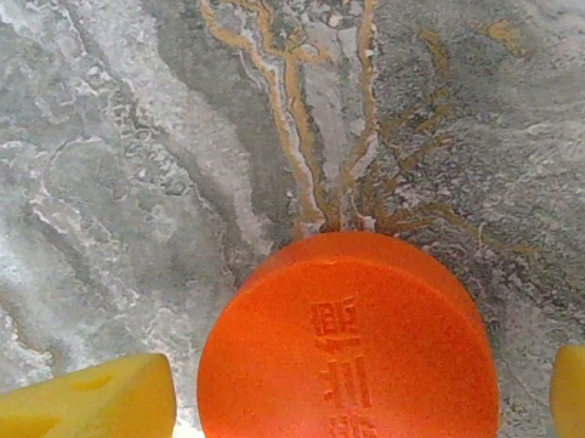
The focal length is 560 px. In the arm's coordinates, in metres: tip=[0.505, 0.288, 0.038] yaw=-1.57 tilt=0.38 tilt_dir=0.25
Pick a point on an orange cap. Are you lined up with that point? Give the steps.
Orange cap: pixel (349, 382)
Spot straight below the gripper: (362, 376)
Gap right in the image: about -0.001 m
Gap up in the image: about 0.004 m
Image right, in the arm's axes = (cos(yaw), sin(yaw)) = (cos(-1.57), sin(-1.57)) = (0.001, -1.000)
Image up, in the arm's axes = (-sin(yaw), cos(yaw)) = (1.000, 0.001)
Move = gap right * image right + gap up * image up = -0.001 * (0.001, -1.000) + 0.004 * (1.000, 0.001) = (0.004, 0.001) m
Goal = tip + move = (0.505, 0.288) + (0.004, 0.001) = (0.509, 0.289) m
Distance to move = sqrt(0.004^2 + 0.001^2) = 0.004 m
Lined up (within 0.02 m)? 0.004 < 0.02, so yes
